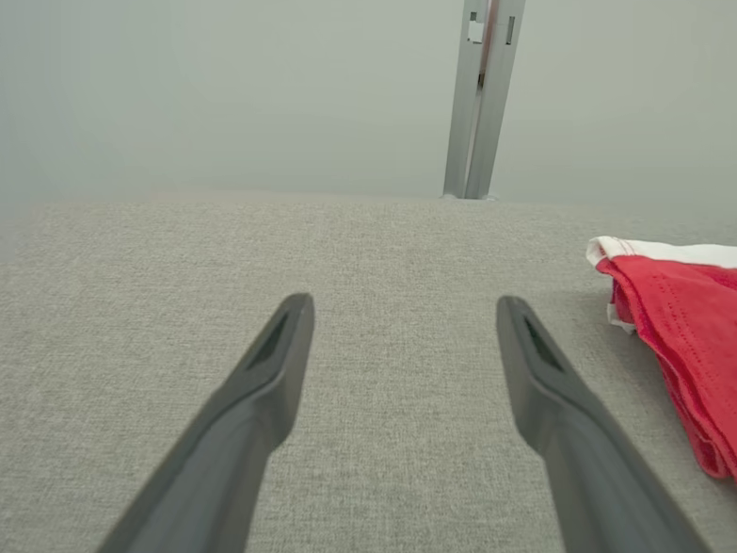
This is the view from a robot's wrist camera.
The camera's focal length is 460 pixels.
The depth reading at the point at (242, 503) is 6.8 cm.
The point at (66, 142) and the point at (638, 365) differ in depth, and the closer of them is the point at (638, 365).
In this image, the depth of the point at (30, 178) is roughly 76.5 cm.
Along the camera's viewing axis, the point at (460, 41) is 63.8 cm out.
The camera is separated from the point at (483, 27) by 62.7 cm.
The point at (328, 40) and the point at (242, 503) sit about 67.9 cm from each other.
